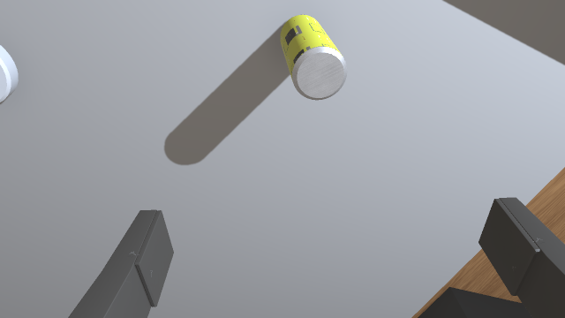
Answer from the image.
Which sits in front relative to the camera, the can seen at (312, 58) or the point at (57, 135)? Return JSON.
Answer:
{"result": "can seen at (312, 58)"}
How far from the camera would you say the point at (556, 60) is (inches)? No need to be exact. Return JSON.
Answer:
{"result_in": 20}
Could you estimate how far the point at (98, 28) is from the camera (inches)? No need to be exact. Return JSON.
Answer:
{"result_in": 17}
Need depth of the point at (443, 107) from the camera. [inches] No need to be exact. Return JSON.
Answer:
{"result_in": 21}
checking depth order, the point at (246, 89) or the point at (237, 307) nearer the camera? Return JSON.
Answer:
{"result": "point at (246, 89)"}
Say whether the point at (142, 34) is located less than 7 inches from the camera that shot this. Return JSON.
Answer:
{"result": false}
